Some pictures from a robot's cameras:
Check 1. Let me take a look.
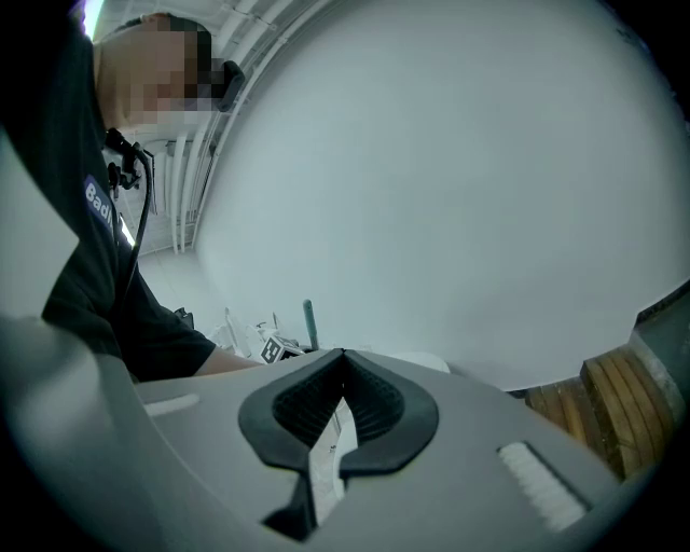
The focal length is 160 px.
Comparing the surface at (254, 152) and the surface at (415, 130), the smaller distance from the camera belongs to the surface at (415, 130).
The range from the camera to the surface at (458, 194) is 49.5 cm.
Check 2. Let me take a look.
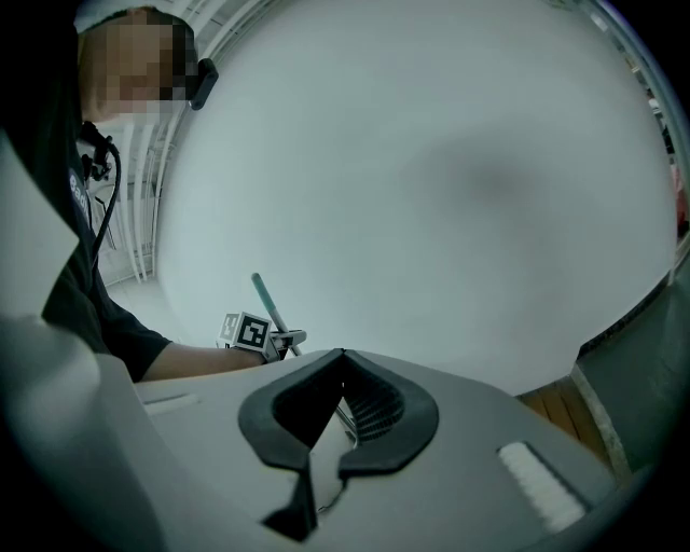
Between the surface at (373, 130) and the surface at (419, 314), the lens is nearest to the surface at (373, 130).
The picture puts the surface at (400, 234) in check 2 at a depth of 43.4 cm.
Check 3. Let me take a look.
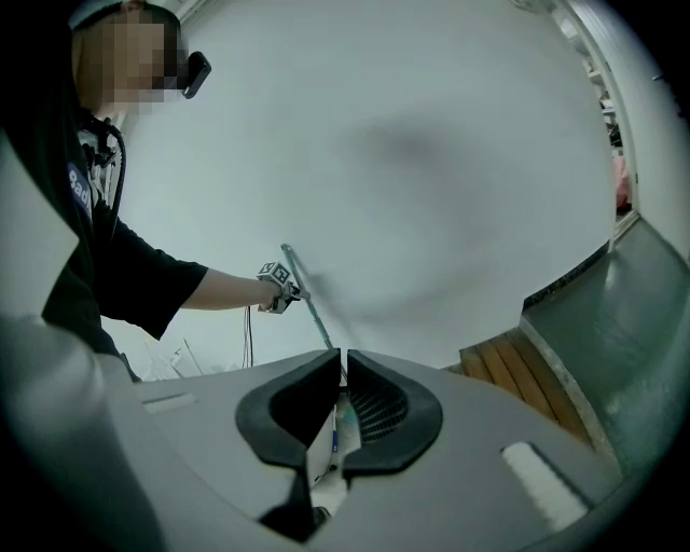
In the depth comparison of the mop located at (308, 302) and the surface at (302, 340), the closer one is the mop located at (308, 302).
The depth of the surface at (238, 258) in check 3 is 65.0 cm.
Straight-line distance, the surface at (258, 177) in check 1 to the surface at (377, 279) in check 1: 113.4 cm.
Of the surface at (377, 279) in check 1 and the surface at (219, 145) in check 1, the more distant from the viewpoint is the surface at (219, 145) in check 1.
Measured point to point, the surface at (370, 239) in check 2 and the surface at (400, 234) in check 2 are 8.9 cm apart.
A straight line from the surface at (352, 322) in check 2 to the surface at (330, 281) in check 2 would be 17.3 cm long.
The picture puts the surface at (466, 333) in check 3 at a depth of 62.4 cm.
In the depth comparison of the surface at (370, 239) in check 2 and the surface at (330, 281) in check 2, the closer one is the surface at (370, 239) in check 2.
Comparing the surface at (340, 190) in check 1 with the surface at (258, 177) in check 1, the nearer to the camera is the surface at (340, 190) in check 1.
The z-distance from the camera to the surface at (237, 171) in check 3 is 49.4 cm.
